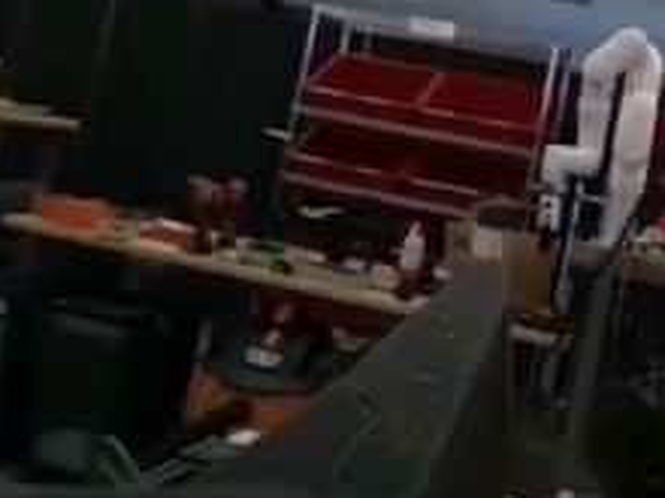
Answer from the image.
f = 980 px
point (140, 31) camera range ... 14.5 feet
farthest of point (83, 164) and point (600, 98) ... Point (83, 164)
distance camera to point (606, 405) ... 2.5 feet
